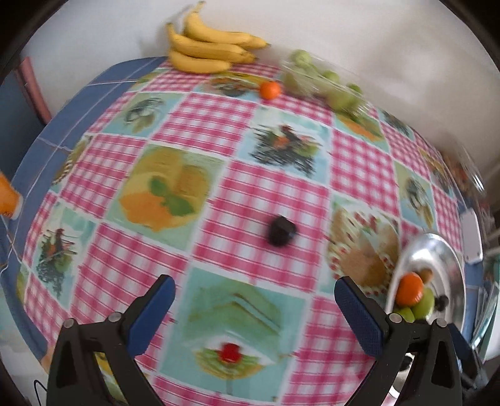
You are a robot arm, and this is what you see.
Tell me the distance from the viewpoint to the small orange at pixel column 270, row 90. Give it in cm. 25.0 cm
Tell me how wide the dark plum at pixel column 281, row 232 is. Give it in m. 0.027 m
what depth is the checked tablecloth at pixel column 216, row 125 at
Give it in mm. 240 mm
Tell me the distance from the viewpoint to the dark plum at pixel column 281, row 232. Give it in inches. 6.7 in
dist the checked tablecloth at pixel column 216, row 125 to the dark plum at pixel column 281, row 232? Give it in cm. 17.6 cm
